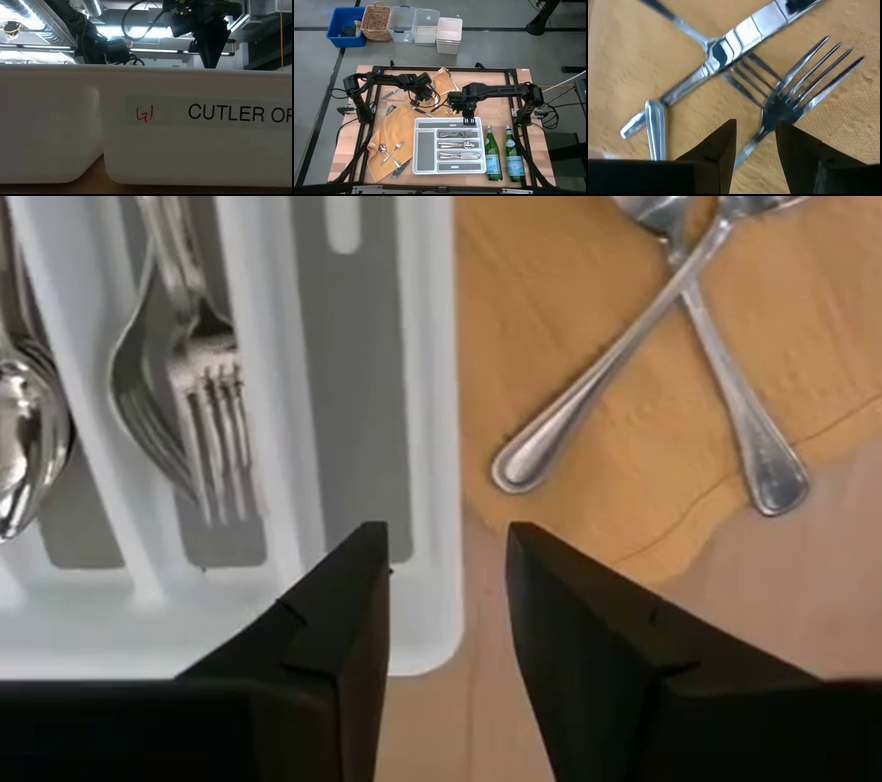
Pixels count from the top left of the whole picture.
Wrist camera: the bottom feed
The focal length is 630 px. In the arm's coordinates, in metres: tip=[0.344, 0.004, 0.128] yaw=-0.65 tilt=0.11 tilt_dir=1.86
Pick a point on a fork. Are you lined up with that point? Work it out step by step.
Fork: pixel (191, 356)
Spot straight below the gripper: (447, 429)
Error right in the picture: about -0.085 m
Error up in the picture: about 0.019 m
Picture right, in the arm's axes = (cos(yaw), sin(yaw)) = (cos(-0.65), sin(-0.65)) = (0.796, -0.605)
Picture up, in the arm's axes = (-sin(yaw), cos(yaw)) = (0.605, 0.796)
Move = error right * picture right + error up * picture up = -0.085 * (0.796, -0.605) + 0.019 * (0.605, 0.796) = (-0.056, 0.067) m
Target = tip + move = (0.344, 0.004) + (-0.056, 0.067) = (0.288, 0.071) m
Length of the move = sqrt((-0.056)^2 + 0.067^2) = 0.087 m
Lined up (within 0.02 m)? 0.087 >= 0.02, so no
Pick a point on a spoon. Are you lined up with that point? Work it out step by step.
Spoon: pixel (2, 443)
Spot straight below the gripper: (447, 429)
Error right in the picture: about -0.150 m
Error up in the picture: about -0.011 m
Picture right, in the arm's axes = (cos(yaw), sin(yaw)) = (cos(-0.65), sin(-0.65)) = (0.796, -0.605)
Picture up, in the arm's axes = (-sin(yaw), cos(yaw)) = (0.605, 0.796)
Move = error right * picture right + error up * picture up = -0.150 * (0.796, -0.605) + (-0.011) * (0.605, 0.796) = (-0.126, 0.082) m
Target = tip + move = (0.344, 0.004) + (-0.126, 0.082) = (0.218, 0.086) m
Length of the move = sqrt((-0.126)^2 + 0.082^2) = 0.150 m
Lined up (within 0.02 m)? 0.150 >= 0.02, so no
